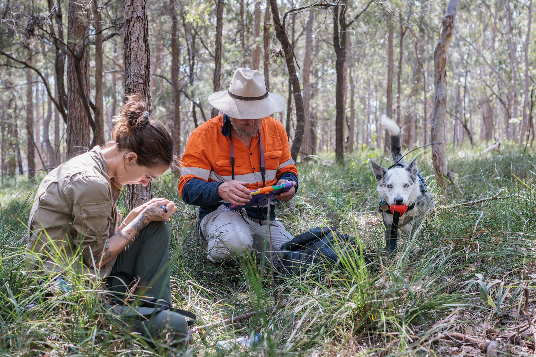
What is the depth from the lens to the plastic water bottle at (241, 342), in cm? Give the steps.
Opposite edges: (216, 346), (260, 336)
Real size across the line of sight: about 23.8 cm
Size in the image = sqrt((260 - 216)^2 + (346 - 336)^2) = 45 px
Focal length: about 370 px
Depth = focal length * real size / size in the image = 370 * 23.8 / 45 = 195.7 cm
